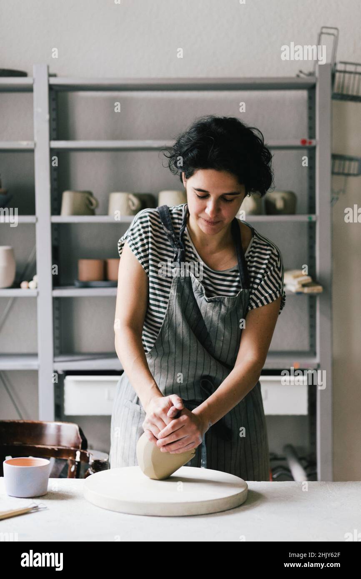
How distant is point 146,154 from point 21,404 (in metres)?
1.40

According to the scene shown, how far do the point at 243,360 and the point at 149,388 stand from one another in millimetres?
257

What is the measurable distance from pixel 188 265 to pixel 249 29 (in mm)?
1868

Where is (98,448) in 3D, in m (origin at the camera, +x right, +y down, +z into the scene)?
(-0.41, 0.80, 2.97)

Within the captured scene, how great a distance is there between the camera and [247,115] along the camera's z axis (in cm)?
290

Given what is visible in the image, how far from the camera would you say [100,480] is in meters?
1.16

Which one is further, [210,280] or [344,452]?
[344,452]

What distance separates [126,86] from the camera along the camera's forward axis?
268 cm

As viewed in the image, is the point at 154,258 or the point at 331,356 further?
the point at 331,356

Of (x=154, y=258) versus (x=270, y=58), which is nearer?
(x=154, y=258)

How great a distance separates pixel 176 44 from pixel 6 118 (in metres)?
0.91

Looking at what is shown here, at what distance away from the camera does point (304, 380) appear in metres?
2.67

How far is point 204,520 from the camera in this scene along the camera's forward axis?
1.02m

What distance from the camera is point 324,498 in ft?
3.77

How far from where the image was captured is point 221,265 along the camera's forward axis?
1533 mm

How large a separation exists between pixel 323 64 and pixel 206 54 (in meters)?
0.61

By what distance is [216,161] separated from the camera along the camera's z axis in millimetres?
1333

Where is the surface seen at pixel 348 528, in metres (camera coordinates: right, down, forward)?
(0.28, 0.40, 1.00)

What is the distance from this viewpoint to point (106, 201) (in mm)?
2922

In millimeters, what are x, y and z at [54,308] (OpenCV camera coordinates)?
(-602, 91, 2824)

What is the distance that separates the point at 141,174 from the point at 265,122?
0.66 meters
